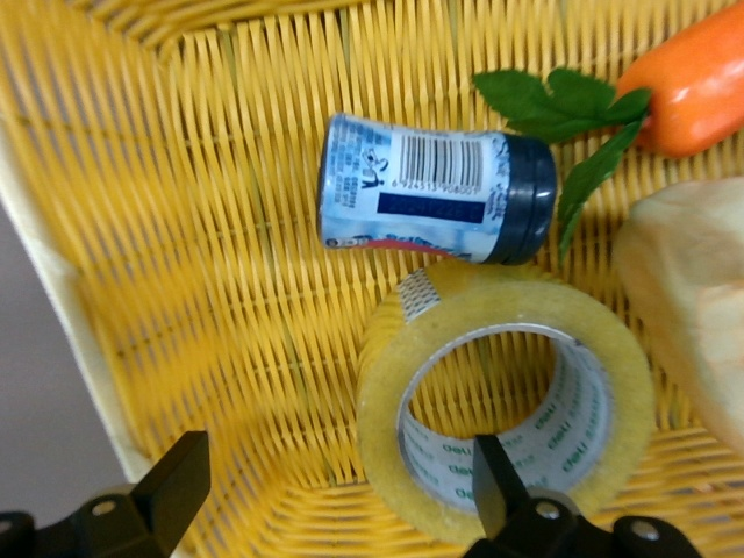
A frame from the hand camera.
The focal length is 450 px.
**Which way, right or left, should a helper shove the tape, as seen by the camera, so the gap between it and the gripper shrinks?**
left

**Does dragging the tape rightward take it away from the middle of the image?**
yes

